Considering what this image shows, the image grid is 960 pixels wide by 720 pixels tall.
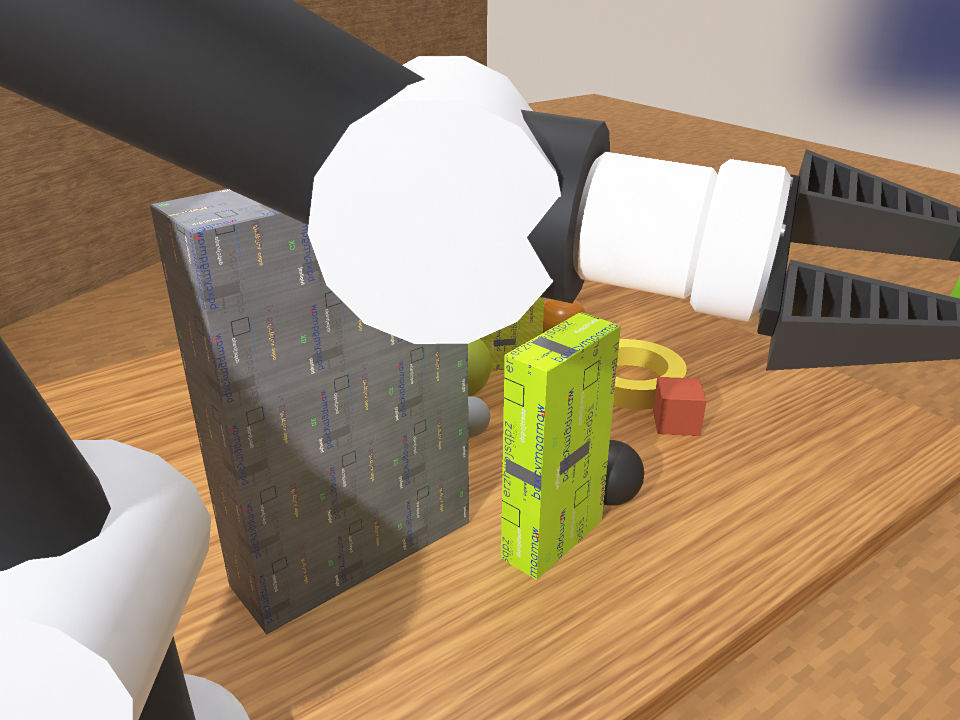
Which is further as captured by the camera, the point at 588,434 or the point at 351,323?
the point at 588,434

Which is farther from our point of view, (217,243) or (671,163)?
(217,243)

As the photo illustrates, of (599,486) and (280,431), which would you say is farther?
(599,486)

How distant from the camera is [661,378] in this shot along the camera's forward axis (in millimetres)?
798

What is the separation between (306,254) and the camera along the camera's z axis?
466mm

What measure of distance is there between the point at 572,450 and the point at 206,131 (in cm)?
37.3

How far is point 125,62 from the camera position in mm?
270

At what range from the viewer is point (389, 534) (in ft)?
1.99

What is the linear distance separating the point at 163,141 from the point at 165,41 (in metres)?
0.04

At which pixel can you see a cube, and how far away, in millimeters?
[679, 406], 768 millimeters

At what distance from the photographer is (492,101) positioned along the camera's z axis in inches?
12.49

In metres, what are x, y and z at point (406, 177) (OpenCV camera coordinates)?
(-0.029, -0.071, 0.306)

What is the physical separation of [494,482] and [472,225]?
0.43 m

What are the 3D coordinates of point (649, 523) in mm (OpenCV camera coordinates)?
(144, 139, 669)

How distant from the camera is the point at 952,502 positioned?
6.378ft

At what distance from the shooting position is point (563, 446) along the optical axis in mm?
572

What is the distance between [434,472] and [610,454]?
15.4 cm

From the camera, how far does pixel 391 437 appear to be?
569 millimetres
